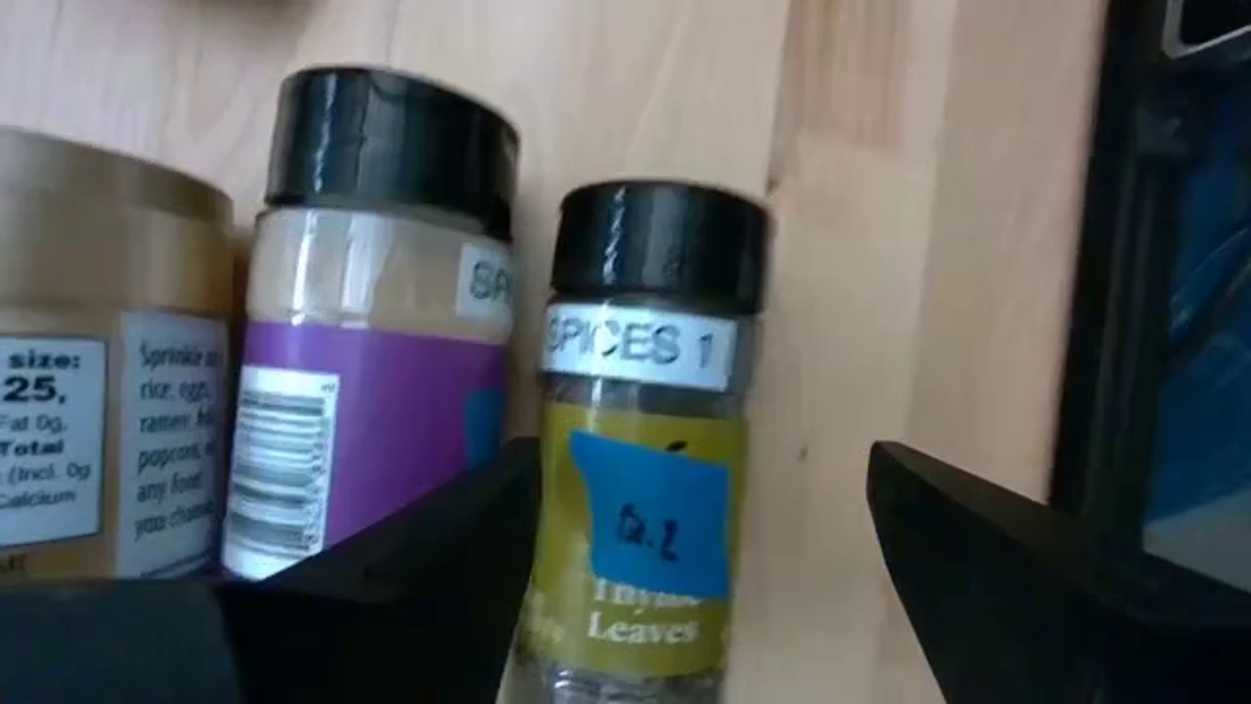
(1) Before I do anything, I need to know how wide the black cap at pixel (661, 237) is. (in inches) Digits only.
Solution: 0.8
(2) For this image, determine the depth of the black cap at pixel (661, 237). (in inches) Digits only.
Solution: 4.6
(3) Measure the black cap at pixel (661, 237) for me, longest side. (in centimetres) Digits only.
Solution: 4.0
